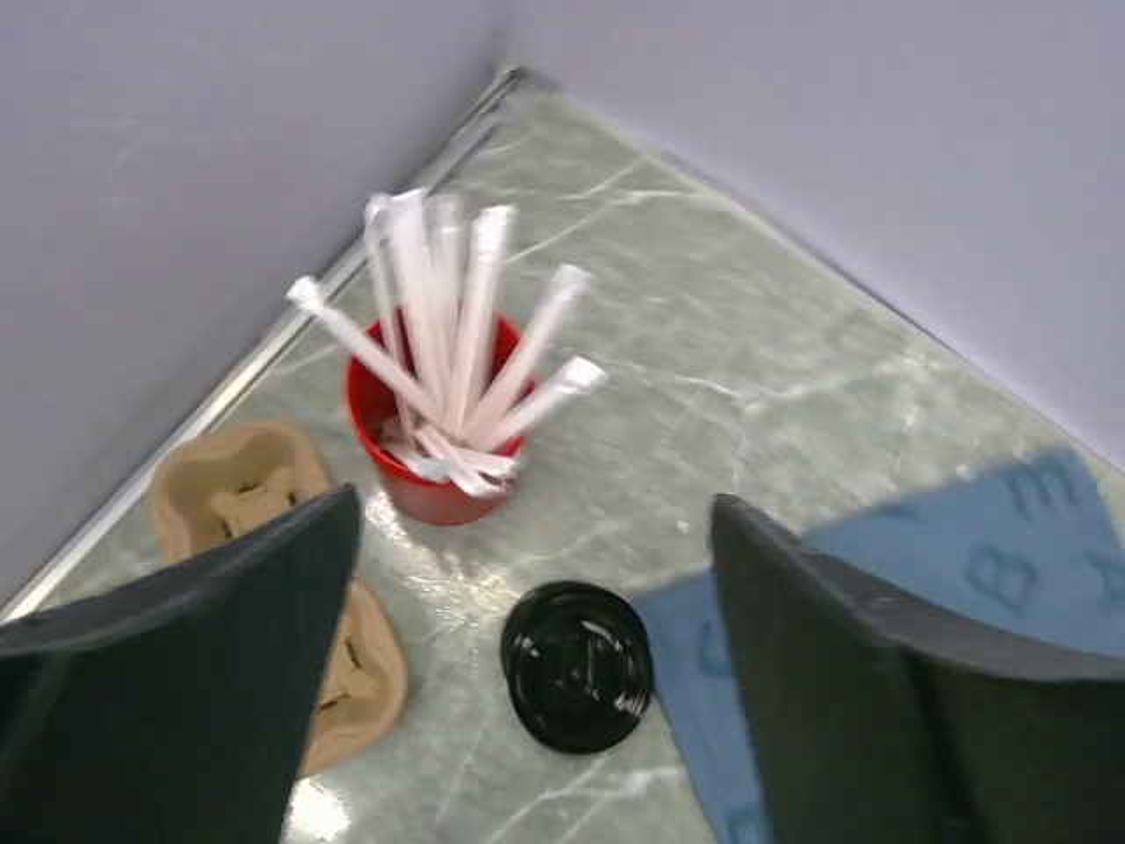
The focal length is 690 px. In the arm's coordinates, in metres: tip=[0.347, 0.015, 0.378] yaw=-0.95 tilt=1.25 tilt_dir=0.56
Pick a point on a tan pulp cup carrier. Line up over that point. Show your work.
Tan pulp cup carrier: at (232, 479)
Where the gripper would land: (459, 630)
Error right in the image ≈ -0.157 m
Error up in the image ≈ 0.089 m
Image right, in the arm's axes = (cos(yaw), sin(yaw)) = (cos(-0.95), sin(-0.95)) = (0.582, -0.813)
Image up, in the arm's axes = (-sin(yaw), cos(yaw)) = (0.813, 0.582)
Move = error right × image right + error up × image up = -0.157 × (0.582, -0.813) + 0.089 × (0.813, 0.582) = (-0.019, 0.179) m
Goal = tip + move = (0.347, 0.015) + (-0.019, 0.179) = (0.328, 0.194) m
Length of the move = √((-0.019)² + 0.179²) = 0.180 m
Lined up before moving (within 0.02 m)? 0.180 ≥ 0.02, so no
